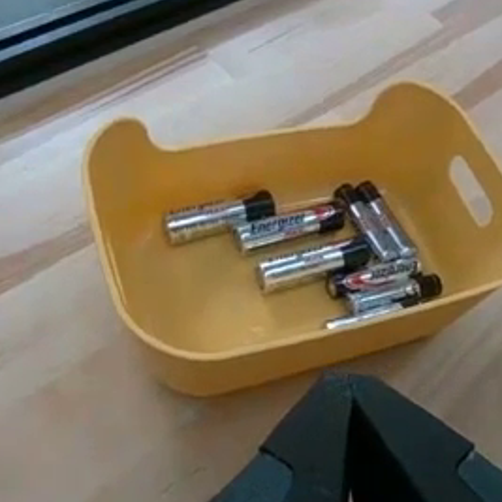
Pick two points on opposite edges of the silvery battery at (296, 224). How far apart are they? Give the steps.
Actual span ≈ 4.9 cm
Opposite edges: (238, 239), (342, 214)
Span in the image = √((342 − 238)² + (239 − 214)²) = 107 px
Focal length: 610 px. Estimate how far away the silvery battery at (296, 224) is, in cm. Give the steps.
Depth = focal length × actual span / span in the image = 610 × 4.9 / 107 = 27.9 cm
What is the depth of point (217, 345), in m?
0.24
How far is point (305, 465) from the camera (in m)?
0.07
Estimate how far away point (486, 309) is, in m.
0.27
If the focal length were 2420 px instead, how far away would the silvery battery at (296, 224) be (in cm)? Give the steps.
Depth = focal length × actual span / span in the image = 2420 × 4.9 / 107 = 110.8 cm
